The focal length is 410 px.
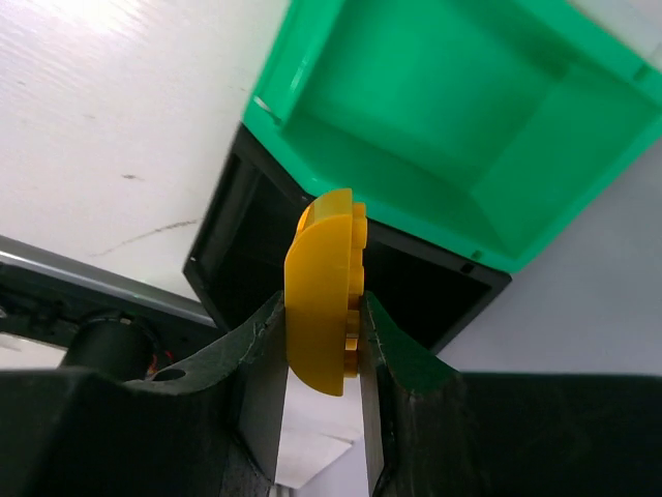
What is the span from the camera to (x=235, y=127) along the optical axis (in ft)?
0.838

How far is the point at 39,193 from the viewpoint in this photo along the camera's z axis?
27.1 centimetres

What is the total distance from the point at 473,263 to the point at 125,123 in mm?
226

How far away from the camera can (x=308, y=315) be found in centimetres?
12.7

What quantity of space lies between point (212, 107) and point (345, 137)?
83mm

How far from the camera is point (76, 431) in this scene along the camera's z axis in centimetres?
3.3

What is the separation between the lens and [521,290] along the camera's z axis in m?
0.349

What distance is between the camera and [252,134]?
0.718ft

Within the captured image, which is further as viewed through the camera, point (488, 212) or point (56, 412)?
point (488, 212)

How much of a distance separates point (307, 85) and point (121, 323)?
23.6 centimetres

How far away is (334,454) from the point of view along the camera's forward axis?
0.514 m

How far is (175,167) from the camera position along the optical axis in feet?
0.881

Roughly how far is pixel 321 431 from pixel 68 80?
0.424m

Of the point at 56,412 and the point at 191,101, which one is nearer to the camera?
the point at 56,412

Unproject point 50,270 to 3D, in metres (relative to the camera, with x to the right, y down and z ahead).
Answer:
(-0.222, 0.019, 0.309)

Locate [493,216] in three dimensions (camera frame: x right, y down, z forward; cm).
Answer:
(10.3, -2.0, 26.8)

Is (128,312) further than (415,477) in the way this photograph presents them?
Yes
